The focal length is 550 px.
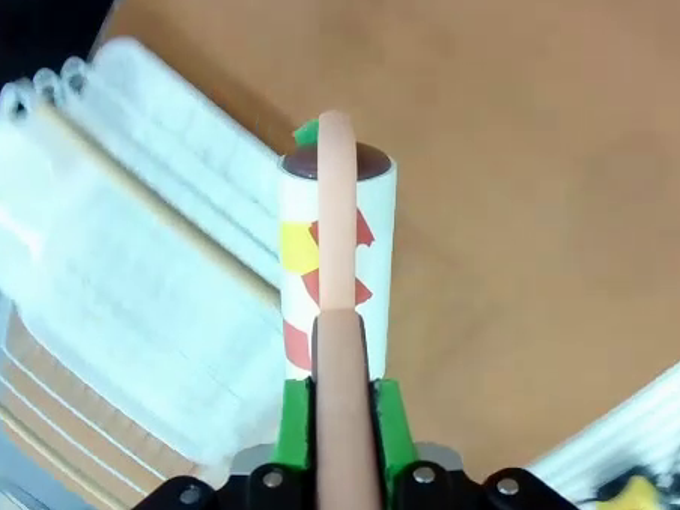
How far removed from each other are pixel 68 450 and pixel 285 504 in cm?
96.6

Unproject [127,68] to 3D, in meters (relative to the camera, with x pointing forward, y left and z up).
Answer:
(0.412, 0.177, 0.154)

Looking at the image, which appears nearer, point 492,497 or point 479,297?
point 492,497

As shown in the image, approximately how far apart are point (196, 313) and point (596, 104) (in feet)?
1.370

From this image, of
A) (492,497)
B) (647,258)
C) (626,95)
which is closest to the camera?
(492,497)

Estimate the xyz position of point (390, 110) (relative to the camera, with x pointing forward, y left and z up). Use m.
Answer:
(0.404, -0.038, 0.110)

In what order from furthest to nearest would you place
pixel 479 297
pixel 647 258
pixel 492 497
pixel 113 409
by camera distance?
1. pixel 113 409
2. pixel 479 297
3. pixel 647 258
4. pixel 492 497

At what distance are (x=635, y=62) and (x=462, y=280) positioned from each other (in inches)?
9.09

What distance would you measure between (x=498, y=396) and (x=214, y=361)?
0.998ft

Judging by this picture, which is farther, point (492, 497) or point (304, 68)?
point (304, 68)

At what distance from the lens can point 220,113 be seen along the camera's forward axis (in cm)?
42.1

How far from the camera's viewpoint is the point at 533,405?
51.0 centimetres

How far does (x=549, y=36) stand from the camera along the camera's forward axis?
34.1cm

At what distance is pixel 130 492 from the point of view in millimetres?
873

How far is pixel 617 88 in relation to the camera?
1.129 ft

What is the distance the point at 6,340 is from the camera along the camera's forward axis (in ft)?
2.423

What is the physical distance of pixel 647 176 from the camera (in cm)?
36.9

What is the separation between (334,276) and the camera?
0.162 meters

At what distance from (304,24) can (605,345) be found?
1.240 feet

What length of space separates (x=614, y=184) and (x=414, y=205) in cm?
16.2

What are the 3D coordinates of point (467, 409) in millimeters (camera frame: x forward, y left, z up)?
(537, -130, -160)

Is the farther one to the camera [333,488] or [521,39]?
[521,39]

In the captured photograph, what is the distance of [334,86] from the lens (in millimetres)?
406
